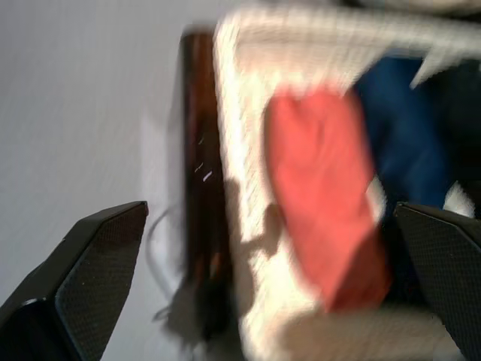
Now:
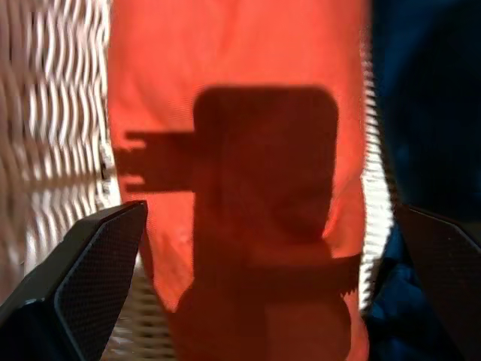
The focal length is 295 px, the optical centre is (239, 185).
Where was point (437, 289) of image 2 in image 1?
on the gripper
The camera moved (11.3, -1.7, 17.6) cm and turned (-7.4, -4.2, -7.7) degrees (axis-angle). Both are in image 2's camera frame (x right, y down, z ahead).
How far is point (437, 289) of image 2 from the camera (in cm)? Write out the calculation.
In image 1: it moves with the camera, so can't triangulate
Depth ≈ 8.2 cm
